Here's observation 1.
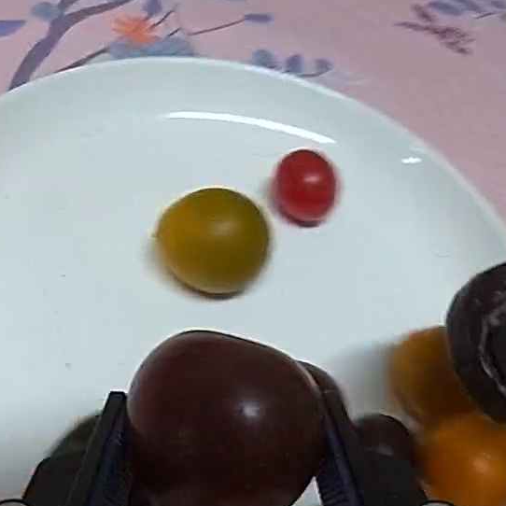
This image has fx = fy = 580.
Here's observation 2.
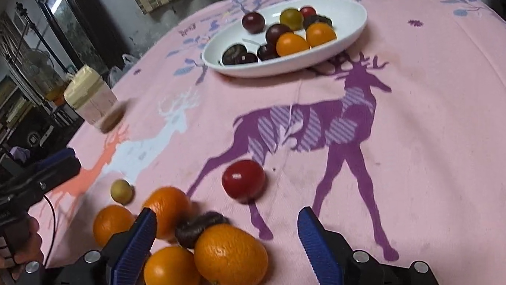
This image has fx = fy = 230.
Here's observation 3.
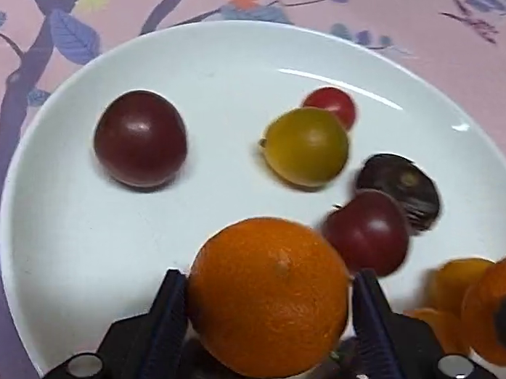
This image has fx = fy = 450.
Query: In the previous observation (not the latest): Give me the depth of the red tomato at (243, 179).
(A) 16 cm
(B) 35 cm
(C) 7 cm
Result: (A)
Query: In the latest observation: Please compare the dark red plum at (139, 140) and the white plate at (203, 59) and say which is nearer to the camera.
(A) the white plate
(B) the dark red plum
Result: (B)
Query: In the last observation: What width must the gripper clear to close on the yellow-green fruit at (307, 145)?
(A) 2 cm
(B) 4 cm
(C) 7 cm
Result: (B)
